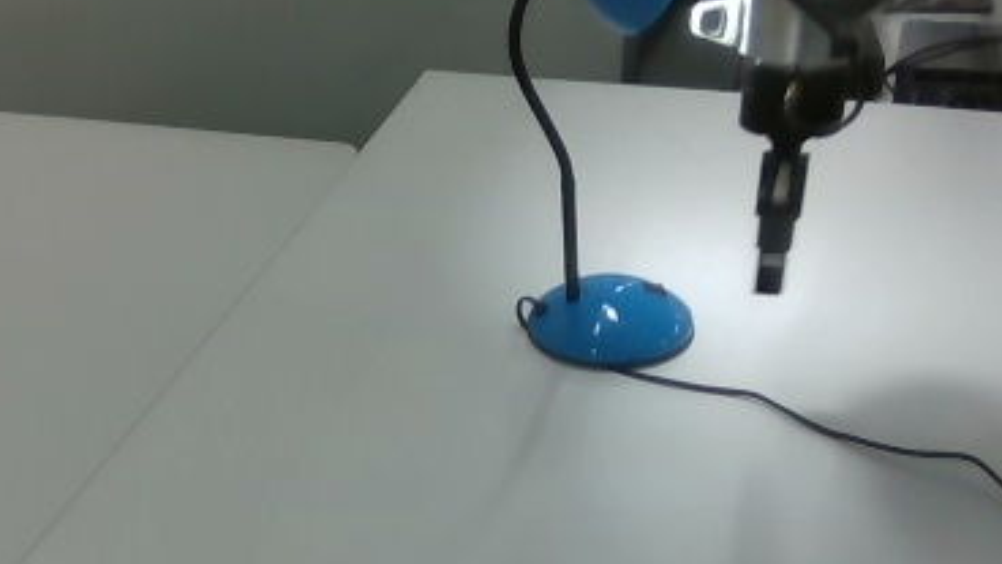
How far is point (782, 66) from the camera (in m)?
1.185
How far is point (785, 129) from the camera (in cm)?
119.6
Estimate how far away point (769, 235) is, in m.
1.243
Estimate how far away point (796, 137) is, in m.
1.197
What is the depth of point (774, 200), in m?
1.200
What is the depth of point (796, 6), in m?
1.151
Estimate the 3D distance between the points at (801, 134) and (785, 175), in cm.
3.1
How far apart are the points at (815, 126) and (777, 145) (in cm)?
2.9
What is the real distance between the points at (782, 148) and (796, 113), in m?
0.027
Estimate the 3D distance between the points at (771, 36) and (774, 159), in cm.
8.8
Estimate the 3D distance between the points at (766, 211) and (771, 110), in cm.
7.1
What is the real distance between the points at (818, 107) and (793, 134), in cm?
2.5
